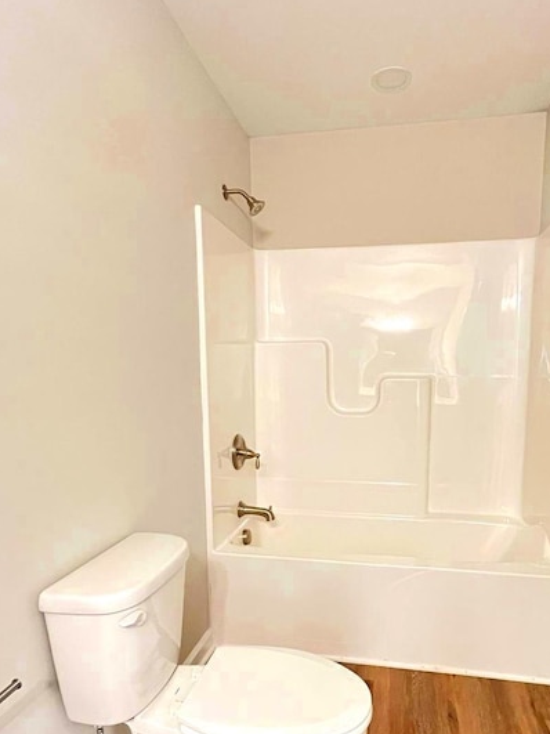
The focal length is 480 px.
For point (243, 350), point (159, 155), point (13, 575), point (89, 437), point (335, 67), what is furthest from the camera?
point (243, 350)

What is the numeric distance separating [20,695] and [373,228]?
2356mm

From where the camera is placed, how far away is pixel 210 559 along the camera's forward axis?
6.45 feet

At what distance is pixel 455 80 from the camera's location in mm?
2100

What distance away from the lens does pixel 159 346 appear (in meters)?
1.61

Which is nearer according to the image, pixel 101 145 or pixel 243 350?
pixel 101 145

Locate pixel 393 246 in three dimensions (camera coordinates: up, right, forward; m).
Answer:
(0.59, 0.61, 2.55)

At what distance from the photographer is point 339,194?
102 inches

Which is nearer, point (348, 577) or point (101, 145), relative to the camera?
point (101, 145)

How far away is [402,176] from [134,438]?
1.87 meters

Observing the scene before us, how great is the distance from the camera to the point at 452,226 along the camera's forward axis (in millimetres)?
2465

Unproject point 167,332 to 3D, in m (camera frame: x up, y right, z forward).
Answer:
(0.10, -0.35, 1.68)

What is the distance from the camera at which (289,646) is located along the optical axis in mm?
1894

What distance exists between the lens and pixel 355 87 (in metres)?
2.17

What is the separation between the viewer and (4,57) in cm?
107

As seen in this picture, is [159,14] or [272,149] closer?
[159,14]

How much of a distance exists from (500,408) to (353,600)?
4.03 ft

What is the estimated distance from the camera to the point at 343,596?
6.09 feet

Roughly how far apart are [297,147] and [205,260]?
1.01 meters

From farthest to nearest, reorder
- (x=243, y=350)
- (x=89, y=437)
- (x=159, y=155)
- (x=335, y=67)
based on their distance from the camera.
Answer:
1. (x=243, y=350)
2. (x=335, y=67)
3. (x=159, y=155)
4. (x=89, y=437)

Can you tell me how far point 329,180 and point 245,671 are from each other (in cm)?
226

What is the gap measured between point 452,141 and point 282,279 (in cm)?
104

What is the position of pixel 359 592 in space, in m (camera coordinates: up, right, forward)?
(-0.92, 0.35, 1.84)
